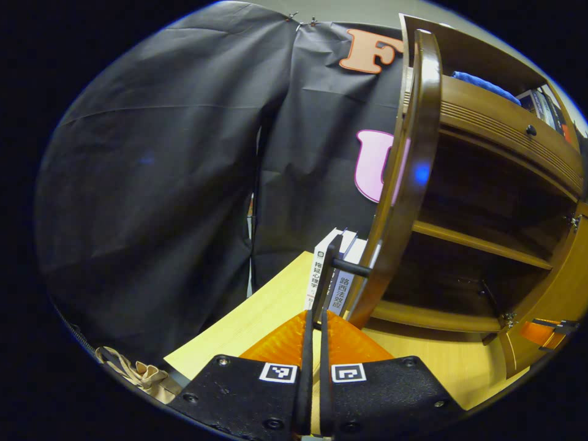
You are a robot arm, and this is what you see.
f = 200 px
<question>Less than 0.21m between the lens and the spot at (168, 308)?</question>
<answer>Nope.</answer>
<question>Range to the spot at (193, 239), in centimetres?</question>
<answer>It's about 51.4cm away.</answer>
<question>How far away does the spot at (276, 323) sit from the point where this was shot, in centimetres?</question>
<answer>47.1cm from the camera.</answer>
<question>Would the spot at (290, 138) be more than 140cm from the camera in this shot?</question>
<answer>Nope.</answer>
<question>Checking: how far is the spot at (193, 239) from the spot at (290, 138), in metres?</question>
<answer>Looks like 0.476m.</answer>
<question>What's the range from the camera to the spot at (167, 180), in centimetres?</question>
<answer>39.1cm.</answer>
